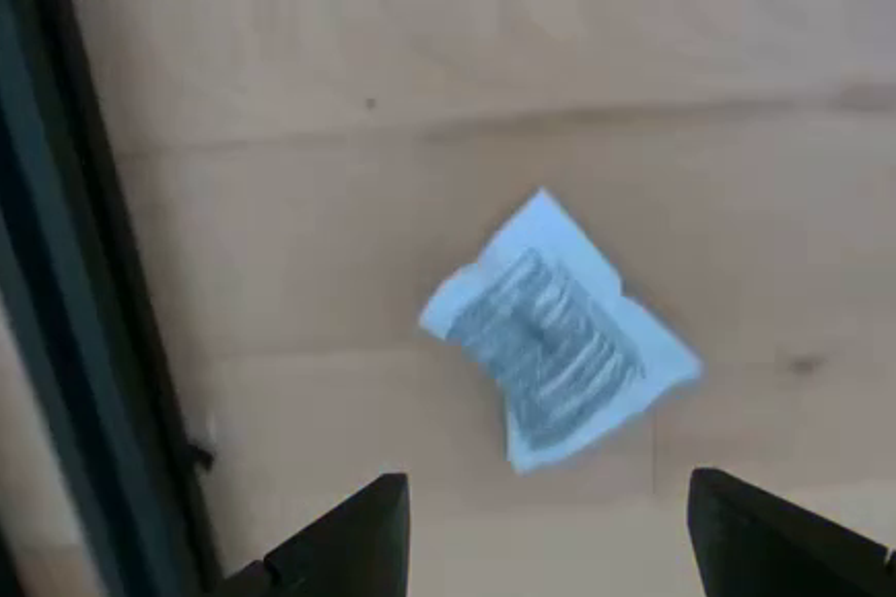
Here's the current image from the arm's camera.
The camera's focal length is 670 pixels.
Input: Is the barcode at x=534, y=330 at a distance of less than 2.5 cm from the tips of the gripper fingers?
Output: No
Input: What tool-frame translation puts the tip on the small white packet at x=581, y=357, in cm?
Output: 1.1 to the right, 0.9 up and 4.4 forward
